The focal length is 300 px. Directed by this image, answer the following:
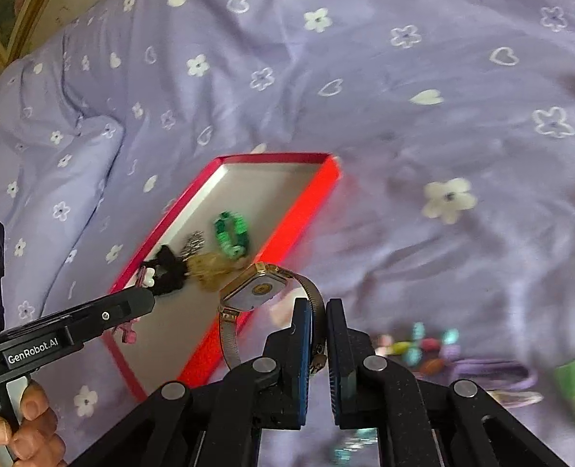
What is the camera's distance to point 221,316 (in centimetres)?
14.6

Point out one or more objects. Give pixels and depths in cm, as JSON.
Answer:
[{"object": "purple flowered bedspread", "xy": [356, 45], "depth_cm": 37.1}, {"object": "gold watch", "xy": [256, 290], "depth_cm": 14.2}, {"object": "box", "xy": [308, 208], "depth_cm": 26.3}]

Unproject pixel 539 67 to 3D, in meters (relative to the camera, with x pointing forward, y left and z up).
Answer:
(0.213, -0.295, 0.202)

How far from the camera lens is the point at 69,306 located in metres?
0.414

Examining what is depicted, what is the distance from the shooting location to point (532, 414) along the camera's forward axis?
3.42 inches

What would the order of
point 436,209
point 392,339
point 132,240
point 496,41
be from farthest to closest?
point 132,240, point 496,41, point 436,209, point 392,339

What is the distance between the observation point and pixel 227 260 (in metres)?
0.275

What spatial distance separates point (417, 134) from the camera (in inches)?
9.98

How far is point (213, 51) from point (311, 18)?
0.617 ft

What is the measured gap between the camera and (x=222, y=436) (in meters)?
0.051

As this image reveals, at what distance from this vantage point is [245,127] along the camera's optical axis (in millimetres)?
447

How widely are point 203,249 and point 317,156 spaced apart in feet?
0.535

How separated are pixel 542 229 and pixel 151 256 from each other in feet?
1.367

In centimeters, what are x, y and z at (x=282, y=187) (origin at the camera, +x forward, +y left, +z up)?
(32.4, 0.6, 5.1)

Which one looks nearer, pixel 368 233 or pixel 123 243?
pixel 368 233

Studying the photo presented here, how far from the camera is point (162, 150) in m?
0.556

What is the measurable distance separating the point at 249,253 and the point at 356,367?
214 millimetres

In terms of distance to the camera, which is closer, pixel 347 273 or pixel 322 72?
pixel 347 273
